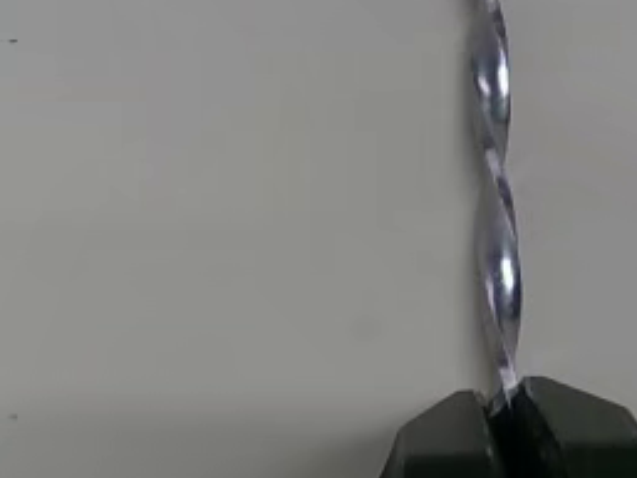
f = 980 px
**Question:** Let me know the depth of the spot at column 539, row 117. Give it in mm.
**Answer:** 111 mm

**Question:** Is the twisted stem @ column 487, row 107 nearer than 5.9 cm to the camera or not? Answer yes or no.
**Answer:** no

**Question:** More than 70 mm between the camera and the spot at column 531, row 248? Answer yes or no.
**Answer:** yes

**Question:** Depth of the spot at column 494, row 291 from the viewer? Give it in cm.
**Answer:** 10.5 cm

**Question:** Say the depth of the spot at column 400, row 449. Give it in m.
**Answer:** 0.080 m

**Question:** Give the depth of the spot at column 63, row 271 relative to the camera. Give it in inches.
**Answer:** 4.5 in

